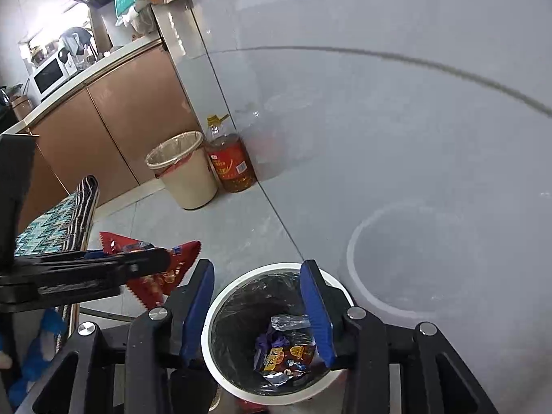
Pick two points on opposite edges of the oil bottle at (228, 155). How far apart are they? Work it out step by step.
Physical span: about 35.5 cm
Opposite edges: (211, 115), (243, 190)
Apparent span = sqrt((243 - 211)^2 + (190 - 115)^2) = 82 px
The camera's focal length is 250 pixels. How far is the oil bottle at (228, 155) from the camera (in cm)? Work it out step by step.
Depth = focal length * physical span / apparent span = 250 * 35.5 / 82 = 108.2 cm
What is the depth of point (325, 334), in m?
0.08
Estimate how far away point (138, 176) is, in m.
1.26
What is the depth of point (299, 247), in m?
0.74
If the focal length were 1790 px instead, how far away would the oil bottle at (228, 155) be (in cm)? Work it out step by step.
Depth = focal length * physical span / apparent span = 1790 * 35.5 / 82 = 774.9 cm
